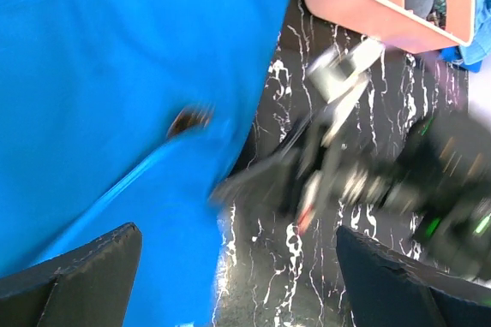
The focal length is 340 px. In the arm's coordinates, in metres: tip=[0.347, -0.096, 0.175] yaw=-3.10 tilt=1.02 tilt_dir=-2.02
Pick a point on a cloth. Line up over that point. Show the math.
Cloth: pixel (86, 67)
Going straight down, the gripper lands at: (121, 206)
Gap right in the picture: about -0.030 m
Gap up in the picture: about 0.108 m
Picture right, in the arm's axes = (cos(yaw), sin(yaw)) = (cos(-3.10), sin(-3.10)) = (-0.999, -0.042)
Picture up, in the arm's axes = (-sin(yaw), cos(yaw)) = (0.042, -0.999)
Move = gap right * picture right + gap up * picture up = -0.030 * (-0.999, -0.042) + 0.108 * (0.042, -0.999) = (0.035, -0.107) m
New position = tip + move = (0.347, -0.096) + (0.035, -0.107) = (0.382, -0.203) m
Length of the move = sqrt(0.035^2 + (-0.107)^2) = 0.113 m
Lined up before the move (within 0.02 m)? 0.113 >= 0.02, so no
